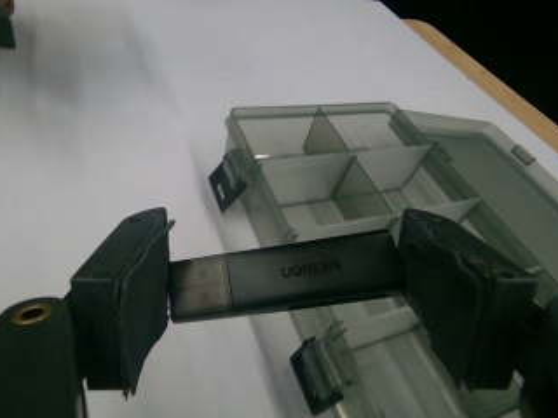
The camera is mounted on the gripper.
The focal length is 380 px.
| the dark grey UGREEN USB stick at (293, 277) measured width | 14 millimeters |
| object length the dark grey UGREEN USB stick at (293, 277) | 52 millimeters |
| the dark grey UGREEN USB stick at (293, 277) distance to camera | 85 millimeters |
